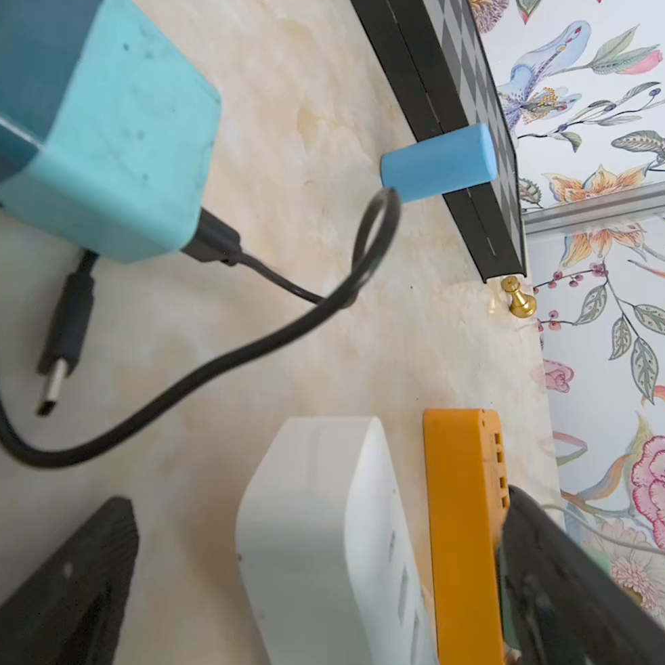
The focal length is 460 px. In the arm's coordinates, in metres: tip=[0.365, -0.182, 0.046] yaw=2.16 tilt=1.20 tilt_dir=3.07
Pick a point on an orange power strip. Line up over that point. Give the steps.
Orange power strip: pixel (462, 503)
Where the gripper would land: (321, 524)
Gap right in the picture ~ 0.164 m
Gap up in the picture ~ -0.010 m, ignoring height (the point only appears above the landing spot because of the viewpoint)
Picture right, in the arm's axes = (cos(yaw), sin(yaw)) = (cos(2.16), sin(2.16)) = (-0.556, 0.831)
Picture up, in the arm's axes = (-sin(yaw), cos(yaw)) = (-0.831, -0.556)
Move = gap right * picture right + gap up * picture up = 0.164 * (-0.556, 0.831) + (-0.010) * (-0.831, -0.556) = (-0.083, 0.142) m
Goal = tip + move = (0.365, -0.182) + (-0.083, 0.142) = (0.282, -0.040) m
Length of the move = sqrt((-0.083)**2 + 0.142**2) = 0.164 m
Lined up already (within 0.02 m)? 0.164 >= 0.02, so no
